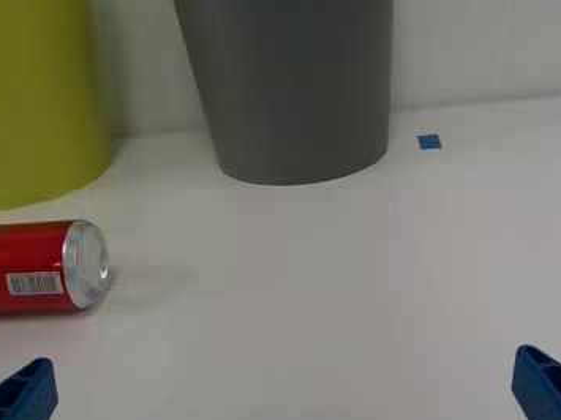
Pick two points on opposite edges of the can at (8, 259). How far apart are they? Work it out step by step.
Actual size ≈ 5.2 cm
Edges: (7, 224), (10, 314)
Size in the image = √((10 − 7)² + (314 − 224)²) = 90 px
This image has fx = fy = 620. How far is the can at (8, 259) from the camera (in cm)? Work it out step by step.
Distance = focal length × actual size ÷ size in the image = 620 × 5.2 ÷ 90 = 35.8 cm
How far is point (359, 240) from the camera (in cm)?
40.9
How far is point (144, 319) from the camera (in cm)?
35.3
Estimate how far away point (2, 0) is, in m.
0.46
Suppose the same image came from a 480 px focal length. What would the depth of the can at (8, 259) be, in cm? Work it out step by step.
Distance = focal length × actual size ÷ size in the image = 480 × 5.2 ÷ 90 = 27.7 cm
